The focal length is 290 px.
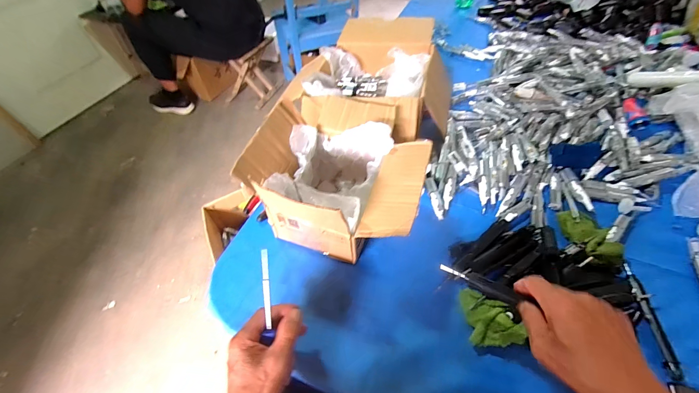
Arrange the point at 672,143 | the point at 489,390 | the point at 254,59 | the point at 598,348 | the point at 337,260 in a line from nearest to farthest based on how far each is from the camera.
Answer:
the point at 598,348, the point at 489,390, the point at 337,260, the point at 672,143, the point at 254,59

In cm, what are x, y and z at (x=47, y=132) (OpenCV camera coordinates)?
(-163.8, -34.5, 159.6)

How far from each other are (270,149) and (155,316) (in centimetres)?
99.7

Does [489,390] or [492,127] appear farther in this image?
[492,127]

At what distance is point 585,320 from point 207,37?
1849 millimetres

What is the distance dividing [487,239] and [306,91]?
45.6 cm

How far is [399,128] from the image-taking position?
57.4cm

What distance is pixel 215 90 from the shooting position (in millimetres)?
1858

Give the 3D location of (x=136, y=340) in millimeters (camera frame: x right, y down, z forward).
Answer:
(-749, 506, 1034)

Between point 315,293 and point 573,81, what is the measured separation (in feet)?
2.63

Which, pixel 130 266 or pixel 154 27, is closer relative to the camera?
pixel 130 266

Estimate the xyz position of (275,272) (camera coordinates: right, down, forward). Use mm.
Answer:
(-124, 127, 495)

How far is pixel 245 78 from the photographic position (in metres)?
1.77

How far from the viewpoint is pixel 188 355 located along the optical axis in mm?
1038

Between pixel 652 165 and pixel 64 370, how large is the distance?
171.2 cm

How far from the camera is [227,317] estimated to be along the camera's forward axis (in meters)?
0.45

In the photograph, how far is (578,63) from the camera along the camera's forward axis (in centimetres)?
76.6

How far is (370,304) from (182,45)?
1.67 m

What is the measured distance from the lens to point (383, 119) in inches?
21.50

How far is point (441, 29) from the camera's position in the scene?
1004 mm

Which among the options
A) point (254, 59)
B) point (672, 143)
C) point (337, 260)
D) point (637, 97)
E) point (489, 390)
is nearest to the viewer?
point (489, 390)

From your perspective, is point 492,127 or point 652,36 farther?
point 652,36

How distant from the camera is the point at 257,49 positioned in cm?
159.5
